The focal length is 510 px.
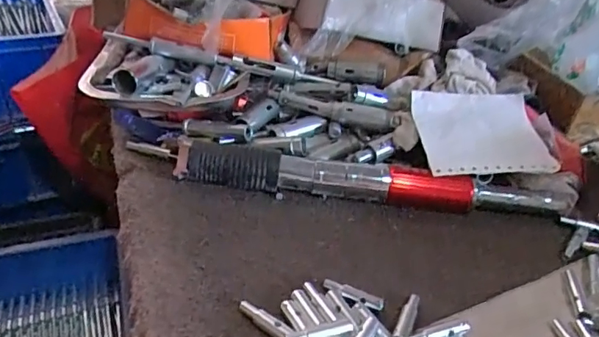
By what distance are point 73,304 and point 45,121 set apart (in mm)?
265

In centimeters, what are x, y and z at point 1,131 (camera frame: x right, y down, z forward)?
(-49.5, -6.1, 84.8)

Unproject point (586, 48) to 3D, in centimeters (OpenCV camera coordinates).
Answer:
(36.5, -15.3, 65.3)

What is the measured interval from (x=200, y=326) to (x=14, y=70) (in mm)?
638

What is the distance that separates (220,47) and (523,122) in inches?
13.76

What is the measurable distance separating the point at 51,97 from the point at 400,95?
1.542 ft

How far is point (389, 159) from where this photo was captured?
0.546m

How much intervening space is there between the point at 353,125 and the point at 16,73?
57.4 cm

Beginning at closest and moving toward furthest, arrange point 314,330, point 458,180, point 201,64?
point 314,330 → point 458,180 → point 201,64

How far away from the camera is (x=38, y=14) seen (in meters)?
0.925

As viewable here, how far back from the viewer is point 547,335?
0.428 meters

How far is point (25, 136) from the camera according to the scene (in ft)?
2.873

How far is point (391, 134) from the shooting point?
1.868 ft

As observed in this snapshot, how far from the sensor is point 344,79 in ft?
2.061

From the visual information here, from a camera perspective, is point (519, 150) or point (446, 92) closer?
point (519, 150)

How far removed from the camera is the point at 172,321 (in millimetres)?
395

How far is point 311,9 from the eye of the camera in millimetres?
685

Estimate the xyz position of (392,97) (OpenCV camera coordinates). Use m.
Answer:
(0.112, -0.086, 0.616)

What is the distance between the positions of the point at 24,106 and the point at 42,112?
0.084ft

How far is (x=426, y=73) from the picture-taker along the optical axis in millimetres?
624

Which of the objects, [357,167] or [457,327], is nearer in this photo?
[457,327]

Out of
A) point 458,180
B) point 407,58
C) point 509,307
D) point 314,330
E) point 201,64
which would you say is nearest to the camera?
point 314,330

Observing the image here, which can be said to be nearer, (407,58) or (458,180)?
(458,180)
